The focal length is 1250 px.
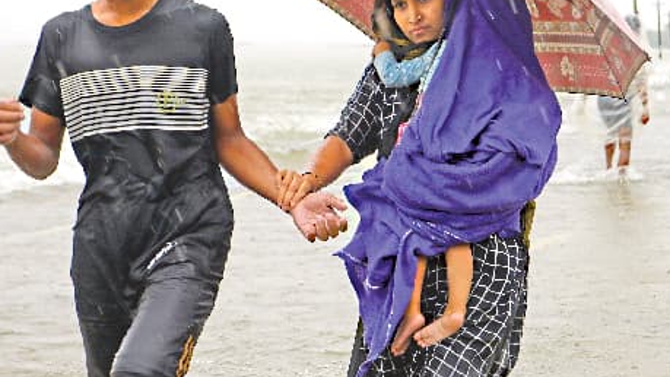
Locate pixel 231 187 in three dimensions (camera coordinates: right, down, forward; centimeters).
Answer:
(-128, -1, 1553)

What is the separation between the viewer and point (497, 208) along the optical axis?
11.4ft

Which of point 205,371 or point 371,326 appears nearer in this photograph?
point 371,326

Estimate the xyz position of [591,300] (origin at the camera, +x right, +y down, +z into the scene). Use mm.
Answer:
(1563, 679, 7484)

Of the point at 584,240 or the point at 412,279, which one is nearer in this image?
the point at 412,279

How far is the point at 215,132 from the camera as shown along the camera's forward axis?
371 centimetres

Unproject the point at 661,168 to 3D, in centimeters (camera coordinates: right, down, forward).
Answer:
(416, -25, 1563)

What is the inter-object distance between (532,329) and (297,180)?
3330 millimetres

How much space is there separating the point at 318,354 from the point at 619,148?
892cm

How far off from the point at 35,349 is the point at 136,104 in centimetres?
357

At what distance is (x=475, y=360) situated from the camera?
3.57 meters

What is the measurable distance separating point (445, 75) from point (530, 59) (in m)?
0.29

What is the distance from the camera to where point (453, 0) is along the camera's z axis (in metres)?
3.64

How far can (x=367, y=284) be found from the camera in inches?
144

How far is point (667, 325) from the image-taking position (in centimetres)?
670

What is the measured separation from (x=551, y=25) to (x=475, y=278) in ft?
3.11

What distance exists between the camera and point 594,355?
6.12 meters

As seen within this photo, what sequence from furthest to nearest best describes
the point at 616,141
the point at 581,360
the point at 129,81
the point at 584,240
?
the point at 616,141 > the point at 584,240 > the point at 581,360 > the point at 129,81

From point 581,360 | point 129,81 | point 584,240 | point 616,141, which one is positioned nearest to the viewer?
point 129,81

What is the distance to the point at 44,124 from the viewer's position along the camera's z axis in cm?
370

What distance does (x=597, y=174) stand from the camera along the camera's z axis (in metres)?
15.0

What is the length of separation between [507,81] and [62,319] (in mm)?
4675
